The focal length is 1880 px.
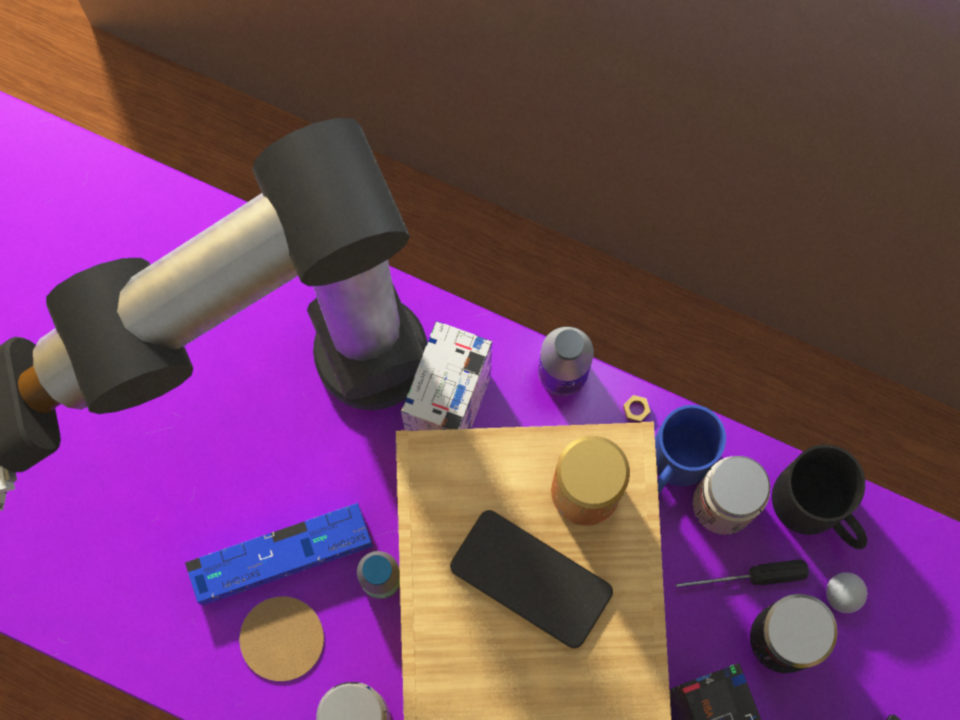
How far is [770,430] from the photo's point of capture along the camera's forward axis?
2.834 m

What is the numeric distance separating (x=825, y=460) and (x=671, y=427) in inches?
6.64

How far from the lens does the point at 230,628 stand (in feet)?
6.556

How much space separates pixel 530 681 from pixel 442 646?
0.088 m

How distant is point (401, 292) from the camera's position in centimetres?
207.9

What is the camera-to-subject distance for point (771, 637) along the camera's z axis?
1.888m

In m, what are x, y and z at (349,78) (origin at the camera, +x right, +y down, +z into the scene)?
(-0.184, -0.397, 2.652)

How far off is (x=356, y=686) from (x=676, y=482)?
410 millimetres

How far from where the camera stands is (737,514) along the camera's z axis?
1.893m

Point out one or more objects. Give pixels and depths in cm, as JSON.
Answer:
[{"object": "box", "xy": [448, 381], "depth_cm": 188.6}, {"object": "ball", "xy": [846, 592], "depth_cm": 196.6}]

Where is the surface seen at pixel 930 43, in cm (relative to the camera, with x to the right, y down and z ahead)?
(42.8, -30.1, 178.4)

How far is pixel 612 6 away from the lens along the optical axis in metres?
2.027

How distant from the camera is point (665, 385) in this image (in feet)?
9.347

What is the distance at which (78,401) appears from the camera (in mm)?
1611

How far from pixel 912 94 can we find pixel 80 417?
0.946 meters

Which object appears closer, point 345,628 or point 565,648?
point 565,648

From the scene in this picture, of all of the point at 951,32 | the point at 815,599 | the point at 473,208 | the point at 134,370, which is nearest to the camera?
the point at 134,370

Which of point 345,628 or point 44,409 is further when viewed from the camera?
point 345,628
